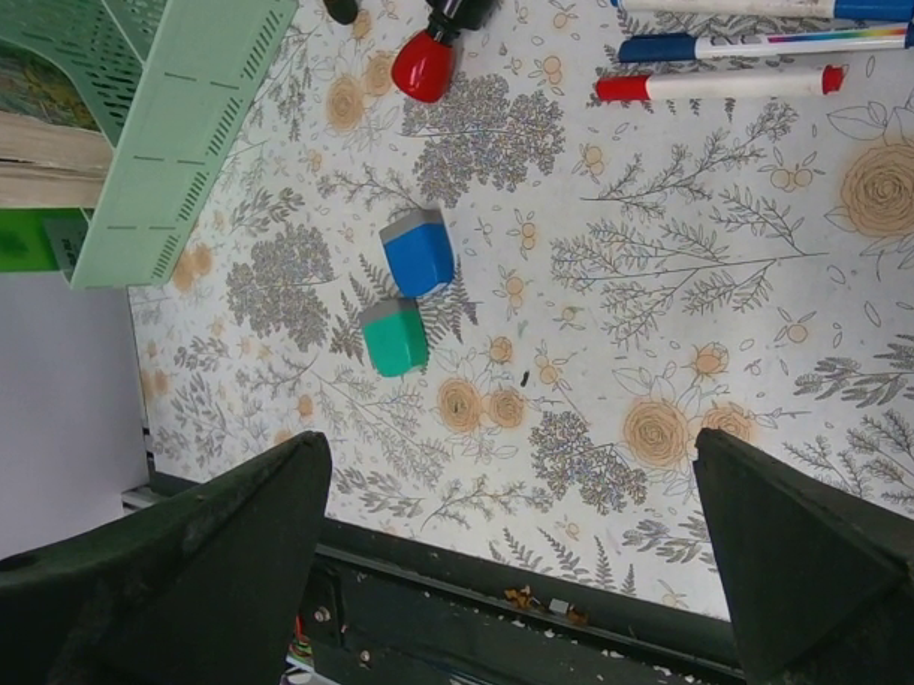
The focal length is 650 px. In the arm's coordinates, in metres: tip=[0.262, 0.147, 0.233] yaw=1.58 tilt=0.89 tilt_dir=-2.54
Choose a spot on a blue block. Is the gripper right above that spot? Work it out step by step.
Blue block: at (413, 238)
Where the gripper would land: (770, 337)
Gap right in the picture ≈ -0.224 m
Gap up in the picture ≈ 0.054 m
Picture right, in the arm's axes = (cos(yaw), sin(yaw)) = (cos(1.58), sin(1.58)) = (-0.009, 1.000)
Picture up, in the arm's axes = (-sin(yaw), cos(yaw)) = (-1.000, -0.009)
Move = gap right × picture right + gap up × picture up = -0.224 × (-0.009, 1.000) + 0.054 × (-1.000, -0.009) = (-0.052, -0.224) m
Goal = tip + move = (0.262, 0.147) + (-0.052, -0.224) = (0.210, -0.077) m
Length of the move = √((-0.052)² + (-0.224)²) = 0.230 m
Lined up (within 0.02 m)? 0.230 ≥ 0.02, so no
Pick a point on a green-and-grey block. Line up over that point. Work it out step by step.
Green-and-grey block: at (391, 325)
Where the gripper would land: (770, 337)
Gap right in the picture ≈ -0.250 m
Gap up in the picture ≈ -0.006 m
Picture right, in the arm's axes = (cos(yaw), sin(yaw)) = (cos(1.58), sin(1.58)) = (-0.009, 1.000)
Picture up, in the arm's axes = (-sin(yaw), cos(yaw)) = (-1.000, -0.009)
Move = gap right × picture right + gap up × picture up = -0.250 × (-0.009, 1.000) + (-0.006) × (-1.000, -0.009) = (0.008, -0.250) m
Goal = tip + move = (0.262, 0.147) + (0.008, -0.250) = (0.270, -0.103) m
Length of the move = √(0.008² + (-0.250)²) = 0.250 m
Lined up to begin with (within 0.02 m)? 0.250 ≥ 0.02, so no
